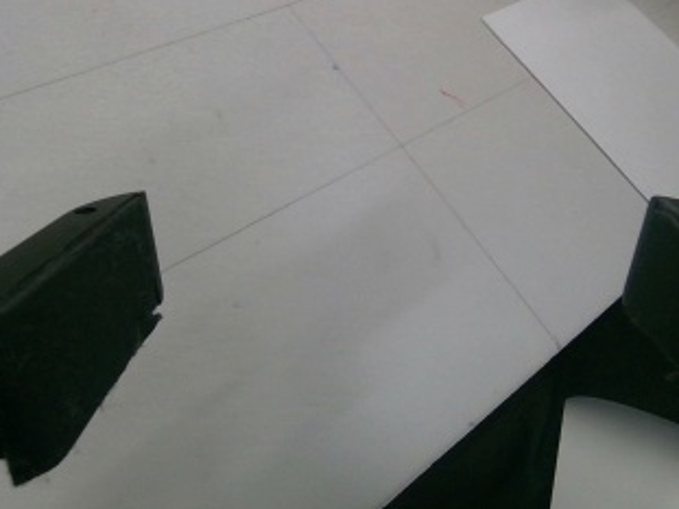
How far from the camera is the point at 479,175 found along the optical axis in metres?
0.207

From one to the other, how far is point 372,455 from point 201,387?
59mm

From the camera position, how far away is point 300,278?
17.4 centimetres

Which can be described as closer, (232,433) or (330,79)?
(232,433)

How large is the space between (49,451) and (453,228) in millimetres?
161

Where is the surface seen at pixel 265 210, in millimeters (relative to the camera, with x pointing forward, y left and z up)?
(182, 28, 17)

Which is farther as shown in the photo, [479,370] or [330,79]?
[330,79]

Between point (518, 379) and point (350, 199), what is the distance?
94 millimetres

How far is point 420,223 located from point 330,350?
6.4cm

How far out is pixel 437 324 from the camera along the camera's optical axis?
0.577 feet

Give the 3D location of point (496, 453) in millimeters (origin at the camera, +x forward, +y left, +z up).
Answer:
(159, -54, -68)

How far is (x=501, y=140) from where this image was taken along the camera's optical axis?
0.712 ft

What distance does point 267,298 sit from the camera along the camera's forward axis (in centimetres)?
16.9

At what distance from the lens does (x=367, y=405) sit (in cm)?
16.0

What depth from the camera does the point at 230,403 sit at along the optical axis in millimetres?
153

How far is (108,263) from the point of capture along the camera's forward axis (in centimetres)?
7.3

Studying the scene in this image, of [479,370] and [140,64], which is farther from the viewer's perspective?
[140,64]
